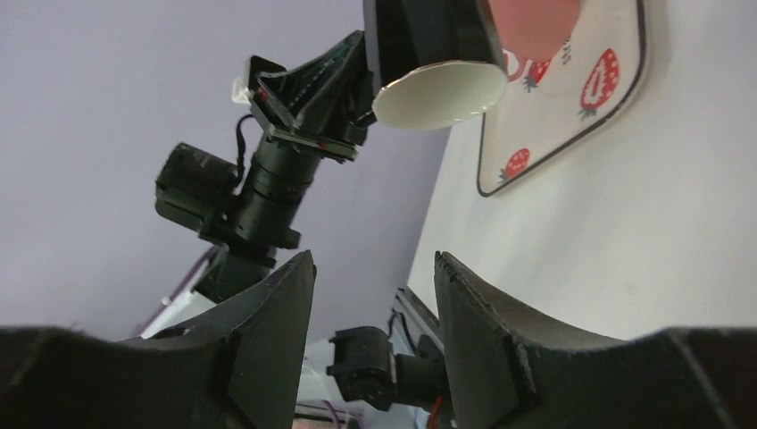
<question>If the gripper moved sideways into the pink mug at pixel [535, 22], which side of the gripper, left or right, would lead into the contact, as the camera sees it?</question>
<answer>Right</answer>
<question>Suppose the gripper grabbed at its current spot and missed the pink mug at pixel [535, 22]; from the camera's view, was the pink mug at pixel [535, 22] to the left or right of the miss?</question>
<answer>Right</answer>
